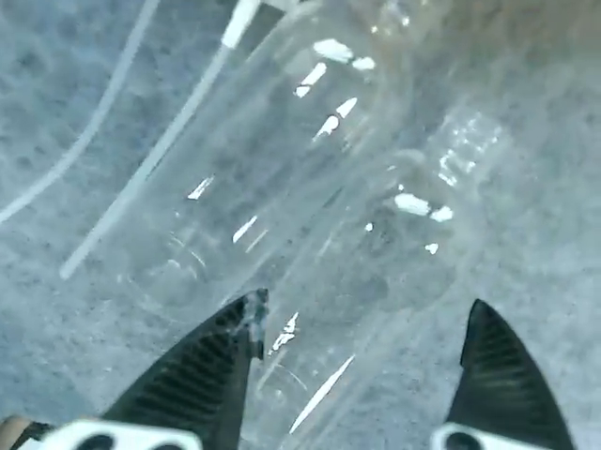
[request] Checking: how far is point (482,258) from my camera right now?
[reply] 0.138 m
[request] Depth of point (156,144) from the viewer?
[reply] 0.144 m
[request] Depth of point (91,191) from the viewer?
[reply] 0.152 m
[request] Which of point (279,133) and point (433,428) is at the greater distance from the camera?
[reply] point (433,428)
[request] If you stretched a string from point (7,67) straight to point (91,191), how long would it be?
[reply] 0.050 m
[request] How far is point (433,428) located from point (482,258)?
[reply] 0.070 m
